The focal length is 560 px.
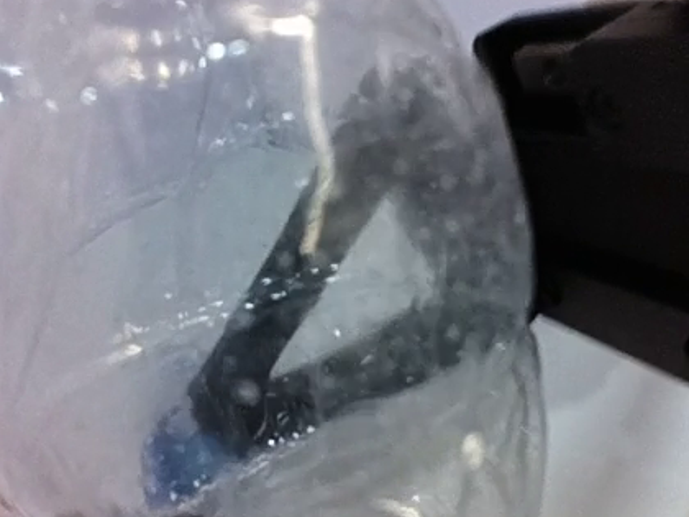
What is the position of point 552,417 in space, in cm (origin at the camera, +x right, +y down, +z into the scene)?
(14.3, 11.0, 35.7)

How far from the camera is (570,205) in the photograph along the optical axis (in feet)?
0.344

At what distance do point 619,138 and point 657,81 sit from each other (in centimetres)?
1.2

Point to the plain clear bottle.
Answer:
(266, 294)

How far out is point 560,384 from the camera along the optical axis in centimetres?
38.0

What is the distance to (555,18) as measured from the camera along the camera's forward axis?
93 mm

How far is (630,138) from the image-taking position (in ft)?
0.240

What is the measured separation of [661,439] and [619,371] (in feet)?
0.220

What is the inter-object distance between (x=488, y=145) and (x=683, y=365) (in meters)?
0.059

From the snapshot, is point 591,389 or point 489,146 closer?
point 489,146

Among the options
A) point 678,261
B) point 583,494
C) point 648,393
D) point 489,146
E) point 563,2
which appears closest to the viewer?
point 678,261

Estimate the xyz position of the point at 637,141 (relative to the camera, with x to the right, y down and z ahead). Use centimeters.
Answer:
(4.2, -1.7, 7.2)

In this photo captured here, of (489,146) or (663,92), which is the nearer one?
(663,92)

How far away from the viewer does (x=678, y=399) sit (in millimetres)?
346

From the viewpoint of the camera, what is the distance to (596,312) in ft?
0.350

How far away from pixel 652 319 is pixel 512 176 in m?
0.041

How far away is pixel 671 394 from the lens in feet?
1.151

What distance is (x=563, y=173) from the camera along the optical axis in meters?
0.102
